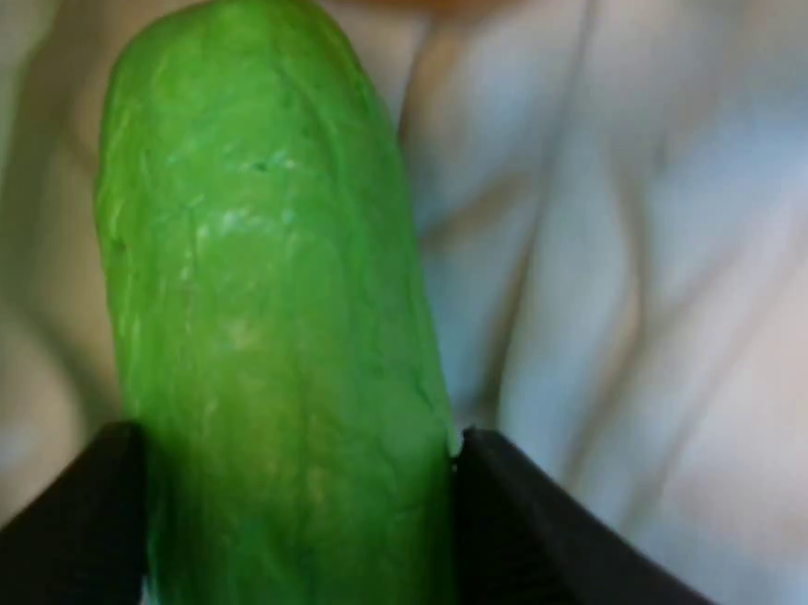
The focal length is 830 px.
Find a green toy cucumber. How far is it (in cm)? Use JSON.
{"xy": [278, 362], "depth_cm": 10.1}
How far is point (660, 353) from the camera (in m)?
0.138
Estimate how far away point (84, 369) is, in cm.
13.9
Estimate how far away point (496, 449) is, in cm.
10.7
